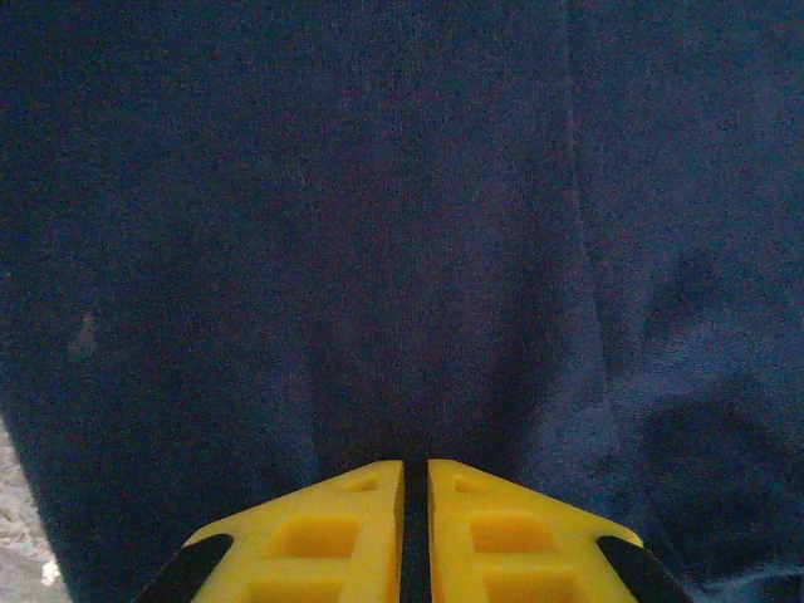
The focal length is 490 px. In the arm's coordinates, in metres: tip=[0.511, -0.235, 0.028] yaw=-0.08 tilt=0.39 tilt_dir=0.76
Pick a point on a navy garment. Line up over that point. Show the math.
Navy garment: pixel (495, 239)
Going straight down, the gripper lands at: (414, 487)
Offset right in the picture ~ 0.014 m
Offset up in the picture ~ 0.046 m
Picture right, in the arm's axes = (cos(yaw), sin(yaw)) = (cos(-0.08), sin(-0.08)) = (0.997, -0.080)
Picture up, in the arm's axes = (-sin(yaw), cos(yaw)) = (0.080, 0.997)
Move = offset right * picture right + offset up * picture up = 0.014 * (0.997, -0.080) + 0.046 * (0.080, 0.997) = (0.018, 0.045) m
New position = tip + move = (0.511, -0.235) + (0.018, 0.045) = (0.529, -0.190) m
Length of the move = sqrt(0.018**2 + 0.045**2) = 0.048 m
Lined up before the move (within 0.02 m)? 0.048 >= 0.02, so no
